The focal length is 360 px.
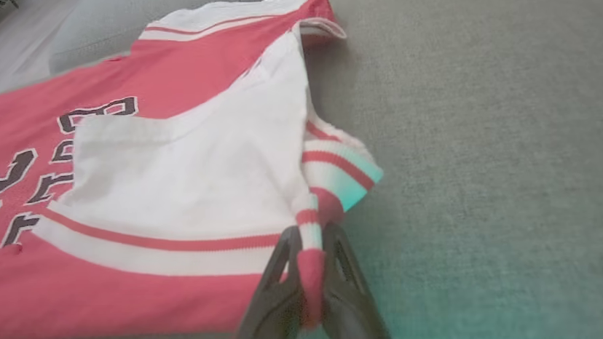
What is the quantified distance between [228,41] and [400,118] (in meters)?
0.14

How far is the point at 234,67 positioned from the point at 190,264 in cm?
13.9

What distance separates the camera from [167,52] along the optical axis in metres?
0.28

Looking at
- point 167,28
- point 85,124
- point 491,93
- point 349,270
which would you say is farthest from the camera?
point 167,28

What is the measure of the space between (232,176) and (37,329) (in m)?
0.10

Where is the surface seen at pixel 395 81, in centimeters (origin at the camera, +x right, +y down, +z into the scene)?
(4.9, -4.6, 19.2)

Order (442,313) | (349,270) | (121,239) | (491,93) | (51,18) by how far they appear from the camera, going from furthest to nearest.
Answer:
(51,18) > (491,93) > (121,239) > (442,313) > (349,270)

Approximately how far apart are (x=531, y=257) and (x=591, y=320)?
24mm

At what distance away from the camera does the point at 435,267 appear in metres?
0.12

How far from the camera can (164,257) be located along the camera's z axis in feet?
0.44

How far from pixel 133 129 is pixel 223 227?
0.311ft

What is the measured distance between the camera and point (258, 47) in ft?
0.77

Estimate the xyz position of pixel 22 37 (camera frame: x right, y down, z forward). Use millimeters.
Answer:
(-1527, -723, 2026)

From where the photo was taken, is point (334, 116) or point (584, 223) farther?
point (334, 116)

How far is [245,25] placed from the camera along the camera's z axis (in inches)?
10.50

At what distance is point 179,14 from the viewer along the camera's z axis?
0.32 meters

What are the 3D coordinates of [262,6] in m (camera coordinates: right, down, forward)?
(-0.029, -0.123, 0.284)

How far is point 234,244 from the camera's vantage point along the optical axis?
0.13 m

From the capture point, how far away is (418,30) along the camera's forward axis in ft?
0.73

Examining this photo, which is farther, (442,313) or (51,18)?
(51,18)

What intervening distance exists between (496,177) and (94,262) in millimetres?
164

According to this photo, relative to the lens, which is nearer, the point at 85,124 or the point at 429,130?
the point at 429,130

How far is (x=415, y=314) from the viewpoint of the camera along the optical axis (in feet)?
0.37
